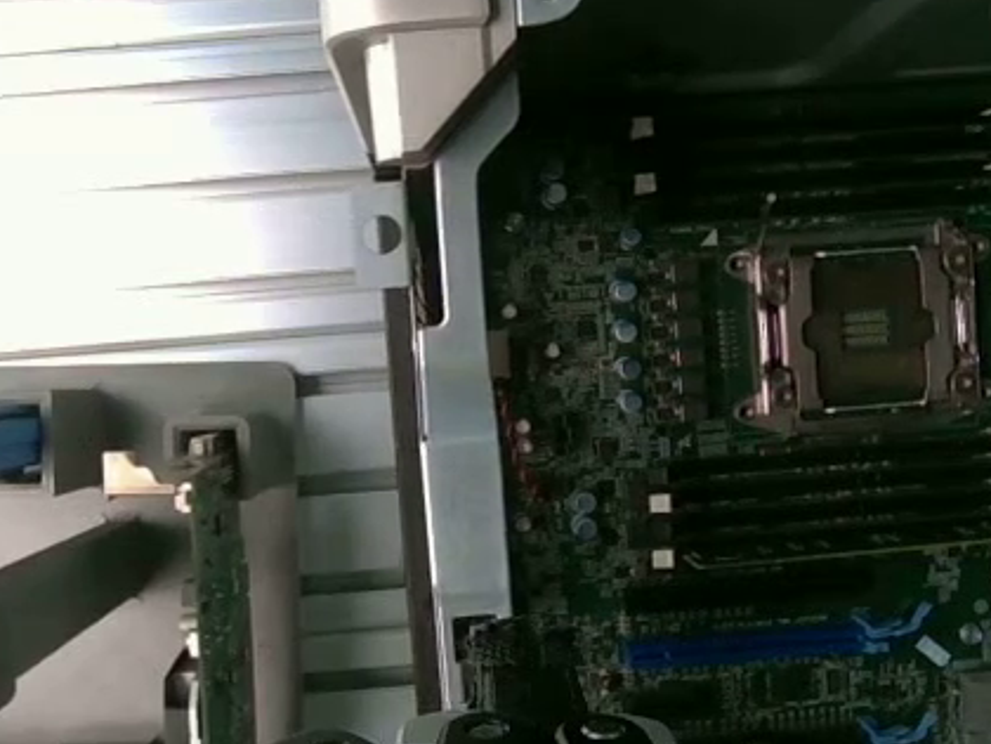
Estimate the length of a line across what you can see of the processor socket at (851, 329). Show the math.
True size ~ 8.4 cm
Edge pixels: (755, 336), (974, 321)
Size in the image = sqrt((974 - 755)**2 + (336 - 321)**2) = 220 px
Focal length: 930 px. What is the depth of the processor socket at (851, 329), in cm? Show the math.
Distance = focal length * true size / size in the image = 930 * 8.4 / 220 = 35.5 cm
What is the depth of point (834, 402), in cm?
34.9
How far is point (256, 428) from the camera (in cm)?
34.9
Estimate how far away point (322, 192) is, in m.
0.366
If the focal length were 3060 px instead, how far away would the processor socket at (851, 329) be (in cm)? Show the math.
Distance = focal length * true size / size in the image = 3060 * 8.4 / 220 = 116.8 cm
